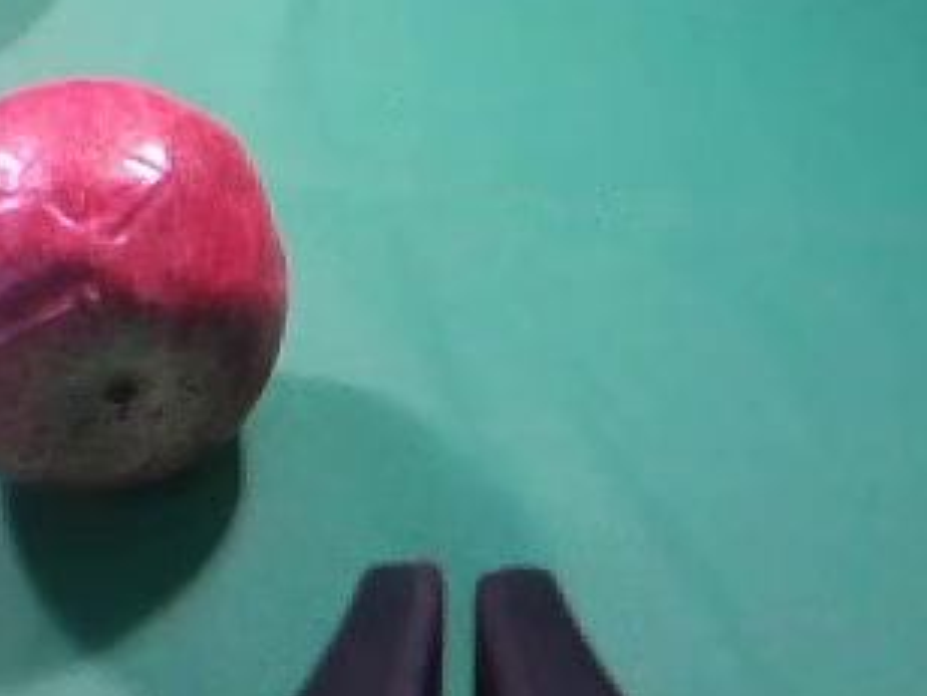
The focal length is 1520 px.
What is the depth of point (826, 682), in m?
0.286
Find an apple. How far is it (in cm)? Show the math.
Position in the image: (85, 284)
Opposite edges: (85, 79), (85, 483)
Size in pixels = 483 - 79 = 404 px
Real size ≈ 7.7 cm
Depth = focal length · real size / size in pixels = 1520 · 7.7 / 404 = 29.0 cm
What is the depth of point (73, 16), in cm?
46.9
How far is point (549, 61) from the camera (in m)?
0.460
